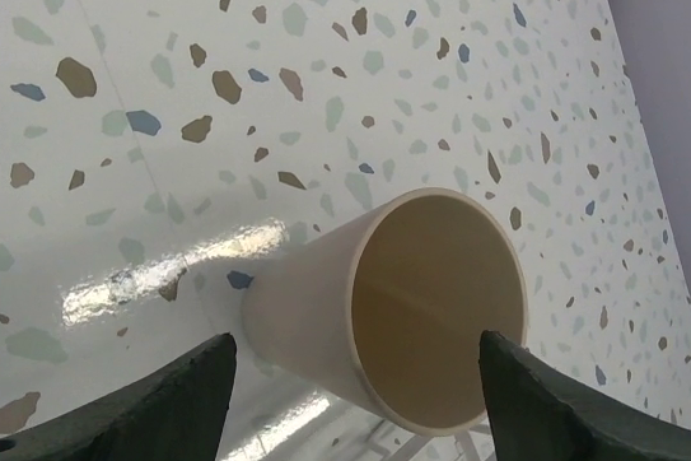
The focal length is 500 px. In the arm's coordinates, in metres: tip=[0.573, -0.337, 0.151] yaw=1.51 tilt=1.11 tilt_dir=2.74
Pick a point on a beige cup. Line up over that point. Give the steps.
Beige cup: at (391, 315)
Where the gripper would land: (344, 340)
Error right in the picture: about 0.066 m
Error up in the picture: about 0.013 m
Picture right, in the arm's axes = (cos(yaw), sin(yaw)) = (cos(1.51), sin(1.51)) = (0.061, 0.998)
Picture up, in the arm's axes = (-sin(yaw), cos(yaw)) = (-0.998, 0.061)
Move = error right * picture right + error up * picture up = 0.066 * (0.061, 0.998) + 0.013 * (-0.998, 0.061) = (-0.009, 0.067) m
Goal = tip + move = (0.573, -0.337) + (-0.009, 0.067) = (0.564, -0.270) m
Length of the move = sqrt((-0.009)^2 + 0.067^2) = 0.068 m
Lined up to begin with (within 0.02 m)? 0.068 >= 0.02, so no
